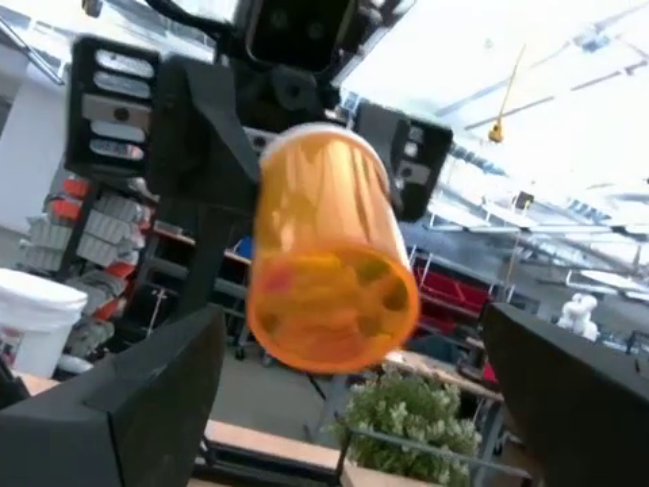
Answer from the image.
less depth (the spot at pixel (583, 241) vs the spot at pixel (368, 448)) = The spot at pixel (368, 448)
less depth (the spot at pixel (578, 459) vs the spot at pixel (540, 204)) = The spot at pixel (578, 459)
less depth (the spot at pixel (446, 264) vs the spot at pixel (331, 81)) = The spot at pixel (331, 81)
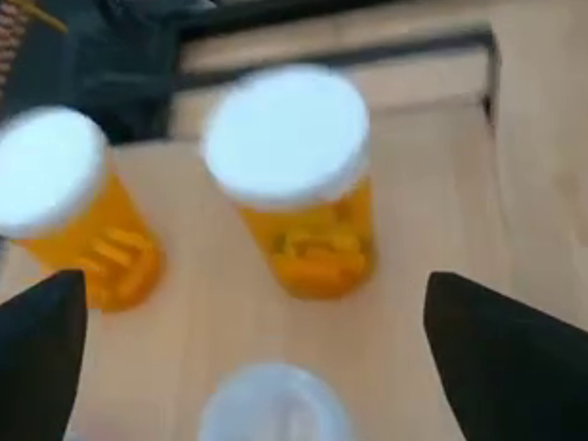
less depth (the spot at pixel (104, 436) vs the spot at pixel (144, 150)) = The spot at pixel (104, 436)
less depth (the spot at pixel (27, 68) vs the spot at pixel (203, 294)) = The spot at pixel (203, 294)
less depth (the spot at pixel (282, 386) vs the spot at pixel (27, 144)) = The spot at pixel (282, 386)
